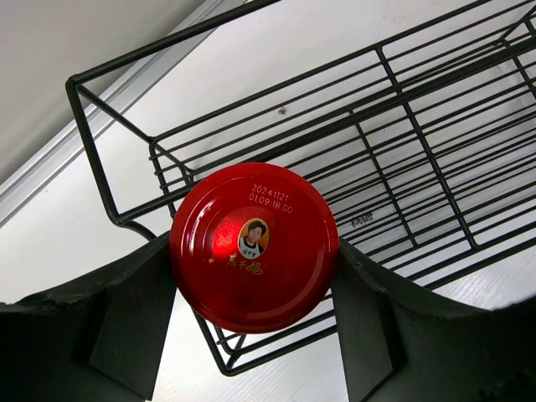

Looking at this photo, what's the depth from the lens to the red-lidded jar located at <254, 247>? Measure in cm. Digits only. 12.5
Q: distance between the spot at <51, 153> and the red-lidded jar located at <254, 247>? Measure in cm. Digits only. 42.8
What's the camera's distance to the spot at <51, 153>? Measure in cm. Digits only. 43.4
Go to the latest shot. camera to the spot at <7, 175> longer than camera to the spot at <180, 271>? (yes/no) Yes.
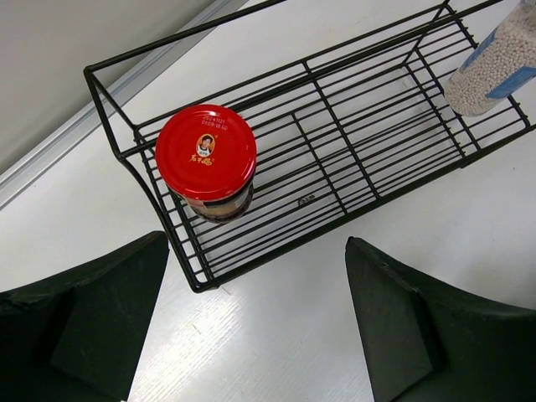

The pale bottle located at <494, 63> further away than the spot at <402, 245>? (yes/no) No.
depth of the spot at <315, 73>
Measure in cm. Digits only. 26.7
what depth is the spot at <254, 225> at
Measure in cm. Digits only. 48.2
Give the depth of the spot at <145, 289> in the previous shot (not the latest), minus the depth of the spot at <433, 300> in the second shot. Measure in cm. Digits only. 2.7
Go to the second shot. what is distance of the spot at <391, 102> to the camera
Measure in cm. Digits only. 53.5
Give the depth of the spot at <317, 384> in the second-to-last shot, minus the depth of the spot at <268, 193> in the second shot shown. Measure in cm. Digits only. -11.1
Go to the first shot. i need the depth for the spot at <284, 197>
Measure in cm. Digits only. 12.6
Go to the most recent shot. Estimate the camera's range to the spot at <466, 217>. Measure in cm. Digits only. 50.0
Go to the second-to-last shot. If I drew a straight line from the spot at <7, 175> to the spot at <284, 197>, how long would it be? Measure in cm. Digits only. 46.0
